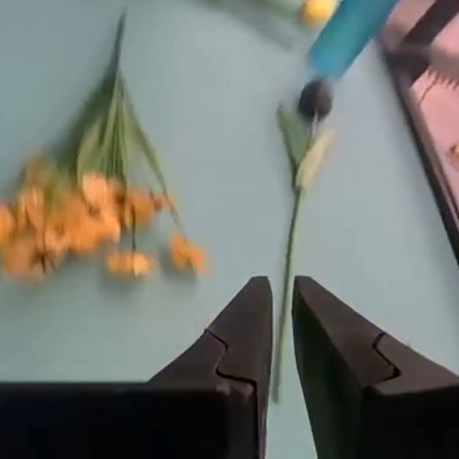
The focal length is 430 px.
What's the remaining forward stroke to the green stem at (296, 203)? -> 263 mm
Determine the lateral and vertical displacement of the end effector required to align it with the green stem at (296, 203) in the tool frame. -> Right 36 mm / down 60 mm
